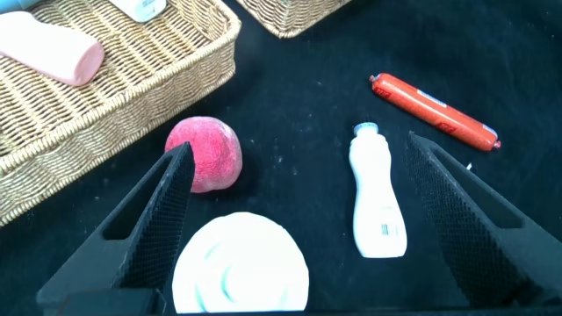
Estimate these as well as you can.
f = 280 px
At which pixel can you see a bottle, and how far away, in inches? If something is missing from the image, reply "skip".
376,202, 10.5 in

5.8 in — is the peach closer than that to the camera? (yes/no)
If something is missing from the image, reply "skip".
No.

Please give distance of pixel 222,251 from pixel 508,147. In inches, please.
14.9

